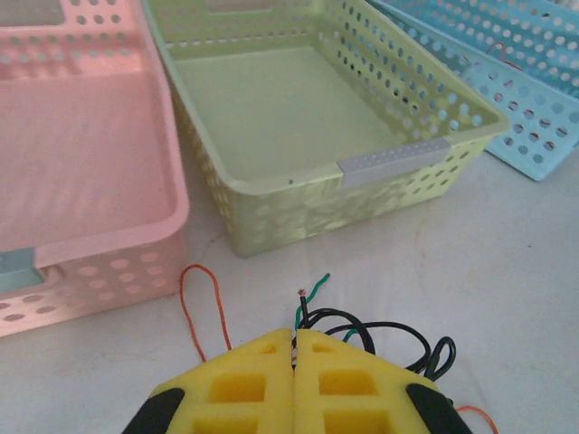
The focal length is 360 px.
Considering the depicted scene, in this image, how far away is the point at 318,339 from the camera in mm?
84

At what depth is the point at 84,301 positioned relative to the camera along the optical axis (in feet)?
0.637

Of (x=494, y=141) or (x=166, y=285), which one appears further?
(x=494, y=141)

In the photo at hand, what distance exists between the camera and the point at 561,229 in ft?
0.993

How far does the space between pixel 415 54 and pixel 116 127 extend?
0.883ft

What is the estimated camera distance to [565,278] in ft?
0.888

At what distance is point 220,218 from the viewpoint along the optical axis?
10.55 inches

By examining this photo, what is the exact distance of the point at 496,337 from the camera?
9.18 inches

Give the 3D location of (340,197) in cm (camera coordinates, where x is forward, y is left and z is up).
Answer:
(22.5, -3.2, 1.2)

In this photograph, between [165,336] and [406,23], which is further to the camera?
[406,23]

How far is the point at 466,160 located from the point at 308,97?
0.598 ft

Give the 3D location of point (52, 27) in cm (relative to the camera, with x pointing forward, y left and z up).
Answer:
(31.8, 21.4, 17.1)

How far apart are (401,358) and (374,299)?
40 millimetres

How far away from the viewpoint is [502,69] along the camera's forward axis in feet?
1.016

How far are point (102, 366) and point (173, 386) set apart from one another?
0.535 feet

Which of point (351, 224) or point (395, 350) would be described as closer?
point (395, 350)

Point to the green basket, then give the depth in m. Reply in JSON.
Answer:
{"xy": [298, 118], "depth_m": 0.351}

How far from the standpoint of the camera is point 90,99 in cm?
33.2
